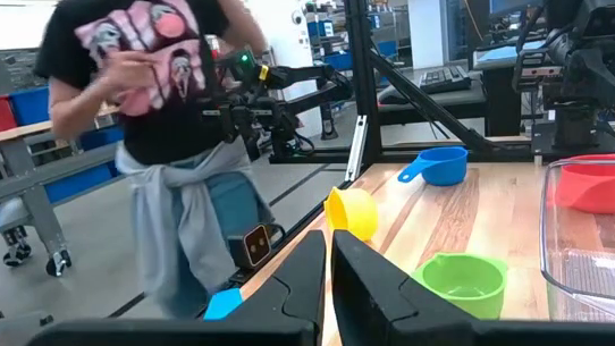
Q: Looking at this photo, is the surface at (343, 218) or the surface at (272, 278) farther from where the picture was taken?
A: surface at (343, 218)
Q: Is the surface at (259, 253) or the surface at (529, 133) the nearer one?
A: surface at (259, 253)
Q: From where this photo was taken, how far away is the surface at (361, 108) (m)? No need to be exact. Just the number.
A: 0.80
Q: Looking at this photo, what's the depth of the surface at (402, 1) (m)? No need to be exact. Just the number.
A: 4.36
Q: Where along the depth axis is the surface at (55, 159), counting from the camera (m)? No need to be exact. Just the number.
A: 2.83
